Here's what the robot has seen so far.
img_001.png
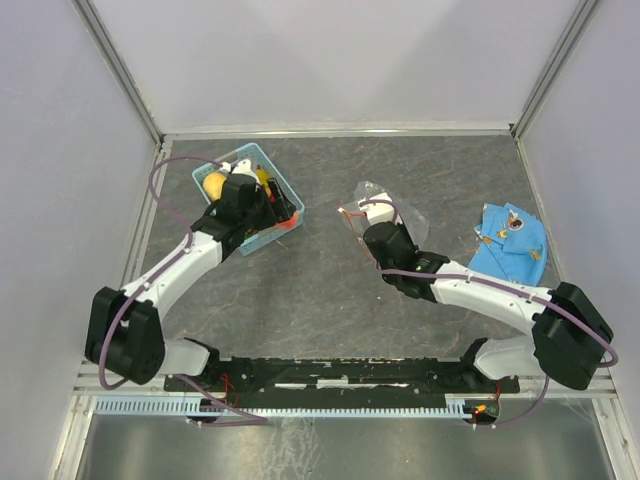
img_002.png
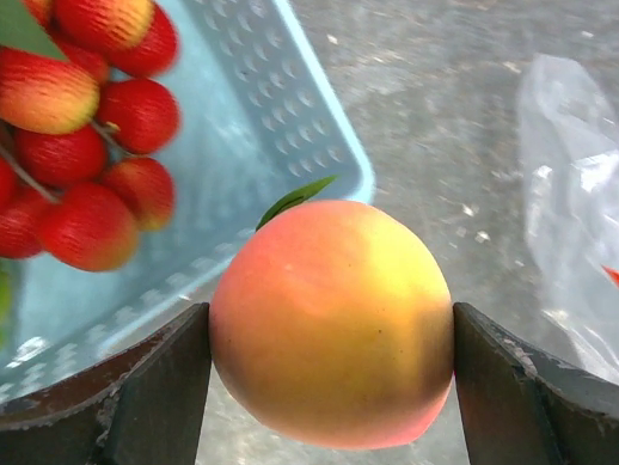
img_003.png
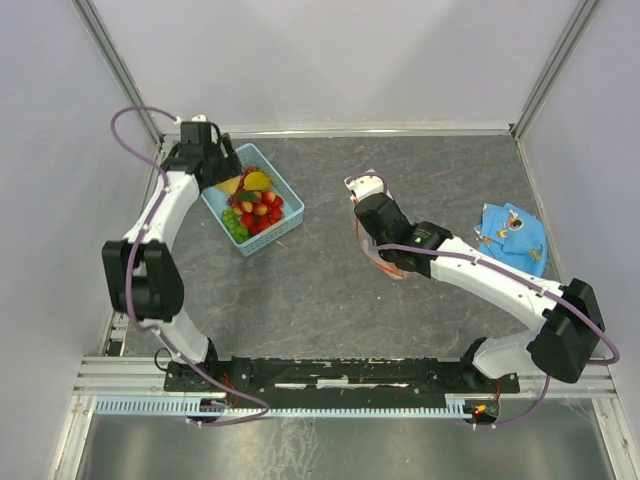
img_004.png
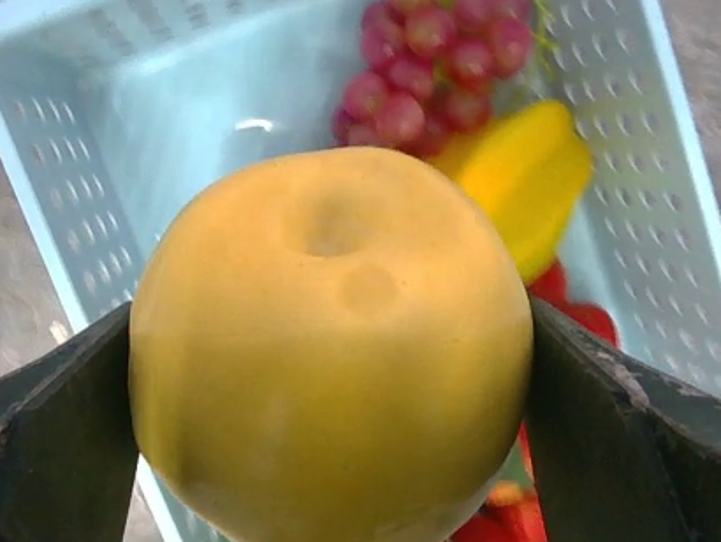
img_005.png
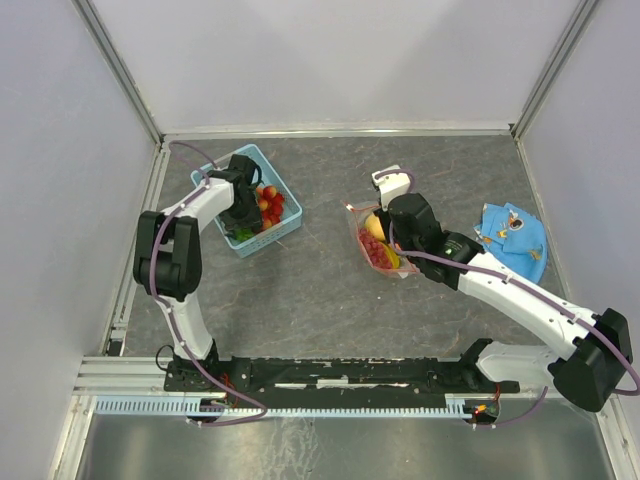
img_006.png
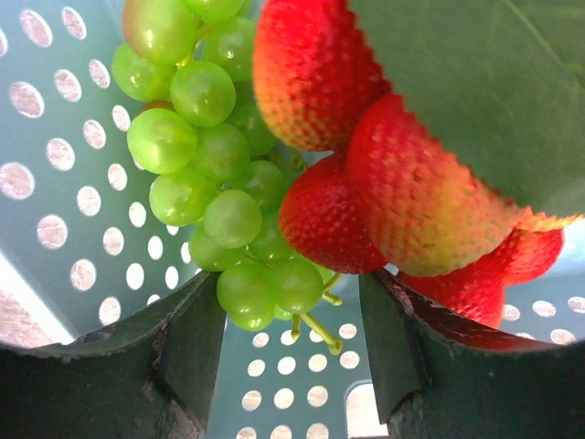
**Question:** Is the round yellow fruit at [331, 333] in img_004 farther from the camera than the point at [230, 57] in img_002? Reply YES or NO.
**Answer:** NO

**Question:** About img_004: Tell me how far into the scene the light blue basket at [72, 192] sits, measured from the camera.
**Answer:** 23.2 cm

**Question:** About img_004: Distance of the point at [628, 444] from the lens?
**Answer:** 9.0 cm

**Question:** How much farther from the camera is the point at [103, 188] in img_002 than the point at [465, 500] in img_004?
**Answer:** 9.6 cm

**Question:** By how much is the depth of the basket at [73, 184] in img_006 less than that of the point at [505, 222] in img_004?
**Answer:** 14.6 cm

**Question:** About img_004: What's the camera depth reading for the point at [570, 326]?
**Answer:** 12.6 cm

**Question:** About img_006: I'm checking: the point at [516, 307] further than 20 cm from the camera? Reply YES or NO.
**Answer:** NO

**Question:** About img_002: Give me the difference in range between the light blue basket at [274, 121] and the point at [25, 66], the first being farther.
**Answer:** 7.8 cm

